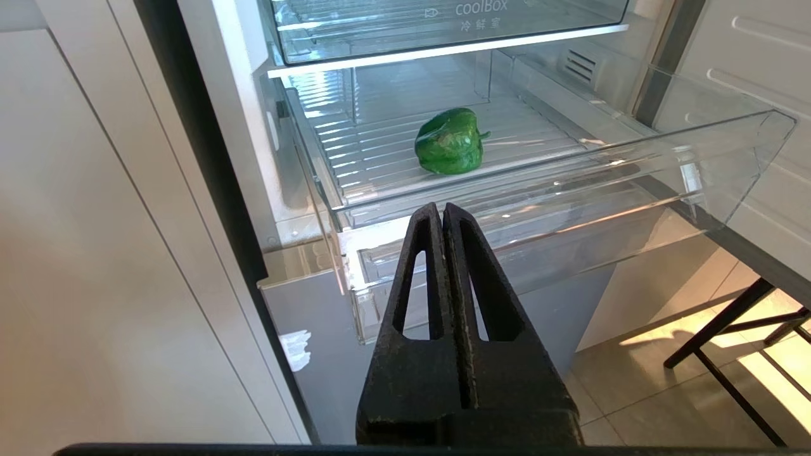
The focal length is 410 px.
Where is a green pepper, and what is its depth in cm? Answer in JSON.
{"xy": [448, 149], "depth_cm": 50.3}
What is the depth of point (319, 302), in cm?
51.2
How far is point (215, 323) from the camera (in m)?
0.583
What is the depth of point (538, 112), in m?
0.623
